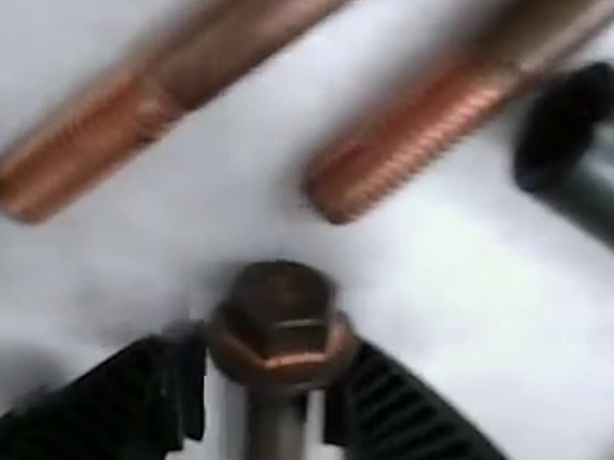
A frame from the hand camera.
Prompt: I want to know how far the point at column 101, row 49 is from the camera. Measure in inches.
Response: 4 inches.

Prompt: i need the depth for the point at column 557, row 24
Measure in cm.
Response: 8 centimetres.

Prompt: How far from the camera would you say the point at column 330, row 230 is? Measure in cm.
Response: 10 centimetres.

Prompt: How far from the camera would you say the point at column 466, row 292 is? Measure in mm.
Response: 105 millimetres.

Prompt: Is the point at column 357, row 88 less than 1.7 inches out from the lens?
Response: No.

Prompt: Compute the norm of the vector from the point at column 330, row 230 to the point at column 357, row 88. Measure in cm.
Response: 2 centimetres.

